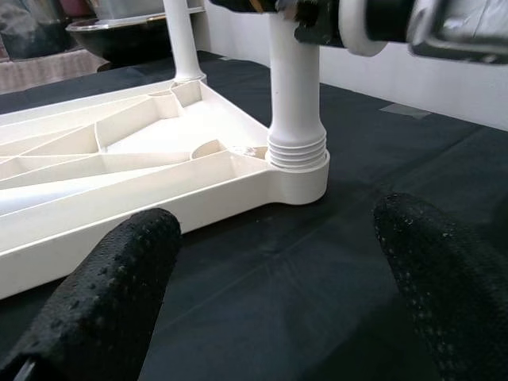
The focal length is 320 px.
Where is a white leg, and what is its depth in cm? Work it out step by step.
Location: (297, 136)
Endpoints: (297, 169), (299, 43)
Size in pixels = sqrt((299 - 297)**2 + (169 - 43)**2) = 126 px
Actual size ~ 9.7 cm
Depth = focal length * actual size / size in pixels = 320 * 9.7 / 126 = 24.6 cm
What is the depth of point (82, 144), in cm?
38.0
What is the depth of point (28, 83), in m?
1.00
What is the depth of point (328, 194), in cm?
30.0
